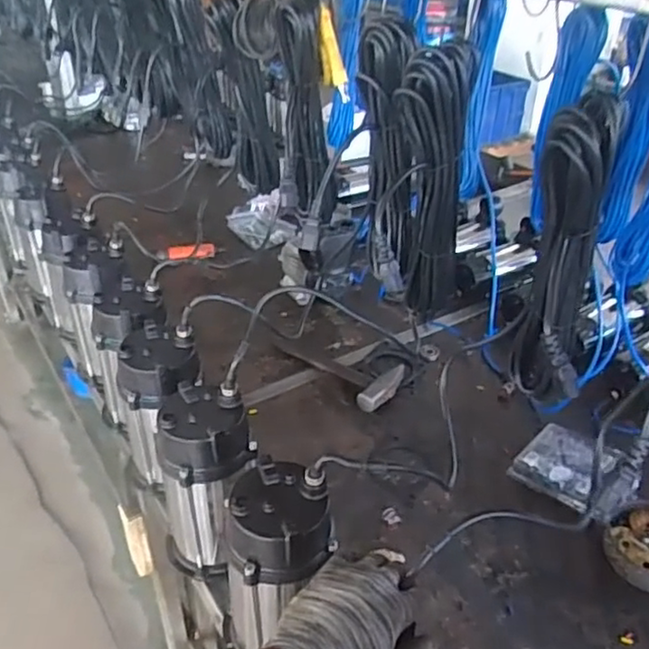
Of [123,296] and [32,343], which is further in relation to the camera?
[32,343]

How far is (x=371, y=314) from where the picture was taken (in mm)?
1549

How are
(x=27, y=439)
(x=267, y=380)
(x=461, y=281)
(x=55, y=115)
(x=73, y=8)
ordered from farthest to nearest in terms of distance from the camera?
1. (x=55, y=115)
2. (x=27, y=439)
3. (x=73, y=8)
4. (x=461, y=281)
5. (x=267, y=380)

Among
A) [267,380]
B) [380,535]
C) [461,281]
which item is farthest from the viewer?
[461,281]

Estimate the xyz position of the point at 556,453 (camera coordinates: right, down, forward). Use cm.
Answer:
(40.9, 22.7, 113.0)

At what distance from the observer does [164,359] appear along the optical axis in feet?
2.973

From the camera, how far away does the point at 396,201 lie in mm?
885

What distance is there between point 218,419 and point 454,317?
2.619 feet

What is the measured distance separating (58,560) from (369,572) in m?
1.470

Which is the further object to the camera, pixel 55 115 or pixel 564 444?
pixel 55 115

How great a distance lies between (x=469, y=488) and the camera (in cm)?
103.5

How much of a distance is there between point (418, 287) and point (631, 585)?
1.743ft

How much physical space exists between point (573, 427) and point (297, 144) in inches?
27.54

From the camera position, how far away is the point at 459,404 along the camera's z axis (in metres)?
1.256

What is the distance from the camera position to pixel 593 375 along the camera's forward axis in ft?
3.768

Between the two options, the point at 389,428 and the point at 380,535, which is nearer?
the point at 380,535

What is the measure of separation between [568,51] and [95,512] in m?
1.870

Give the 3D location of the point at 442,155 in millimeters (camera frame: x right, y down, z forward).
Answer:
(134, -193, 730)

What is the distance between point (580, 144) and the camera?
566mm

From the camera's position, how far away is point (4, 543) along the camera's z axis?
5.731 feet

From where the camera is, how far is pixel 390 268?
2.307 feet

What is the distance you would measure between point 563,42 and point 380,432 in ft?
2.306

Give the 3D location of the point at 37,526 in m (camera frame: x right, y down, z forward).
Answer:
(-0.807, 0.568, 1.804)
